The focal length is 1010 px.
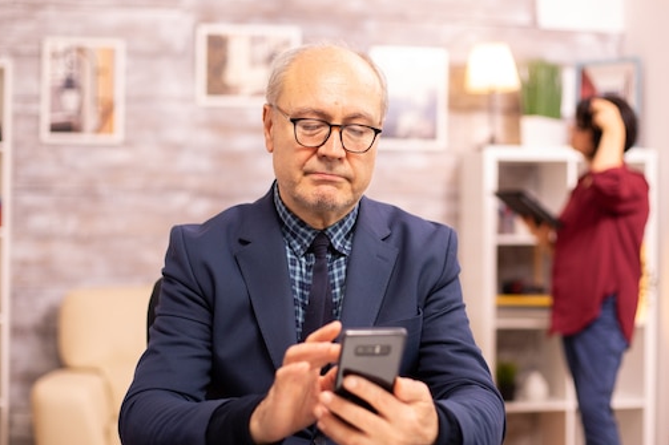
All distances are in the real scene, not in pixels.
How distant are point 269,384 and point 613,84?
349 centimetres

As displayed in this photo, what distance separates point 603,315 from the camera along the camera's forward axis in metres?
3.78

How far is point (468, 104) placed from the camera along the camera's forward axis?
187 inches

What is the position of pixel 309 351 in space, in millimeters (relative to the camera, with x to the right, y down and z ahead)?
(-32, 161, 1260)

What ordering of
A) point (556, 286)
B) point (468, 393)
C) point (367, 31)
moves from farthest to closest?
point (367, 31) → point (556, 286) → point (468, 393)

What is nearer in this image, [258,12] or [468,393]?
[468,393]

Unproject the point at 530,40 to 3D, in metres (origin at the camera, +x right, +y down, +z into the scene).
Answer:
(0.93, -0.87, 4.80)

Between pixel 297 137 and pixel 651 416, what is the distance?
325cm

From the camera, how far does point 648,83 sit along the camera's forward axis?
469 centimetres

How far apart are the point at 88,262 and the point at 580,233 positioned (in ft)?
6.92

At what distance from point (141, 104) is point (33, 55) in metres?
0.50

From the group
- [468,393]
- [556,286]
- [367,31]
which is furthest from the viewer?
[367,31]

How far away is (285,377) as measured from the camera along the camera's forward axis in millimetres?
1292

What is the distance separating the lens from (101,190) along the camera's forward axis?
4.46 meters

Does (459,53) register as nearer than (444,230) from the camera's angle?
No

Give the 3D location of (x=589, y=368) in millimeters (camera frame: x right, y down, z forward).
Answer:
(959, 549, 3763)

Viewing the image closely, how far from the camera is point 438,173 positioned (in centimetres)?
470

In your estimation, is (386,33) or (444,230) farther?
(386,33)

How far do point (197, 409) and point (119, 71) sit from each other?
3218 mm

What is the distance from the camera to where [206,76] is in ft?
14.8

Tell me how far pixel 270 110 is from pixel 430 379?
0.57 m

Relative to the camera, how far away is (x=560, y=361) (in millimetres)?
4552

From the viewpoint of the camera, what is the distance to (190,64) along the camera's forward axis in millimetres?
4509
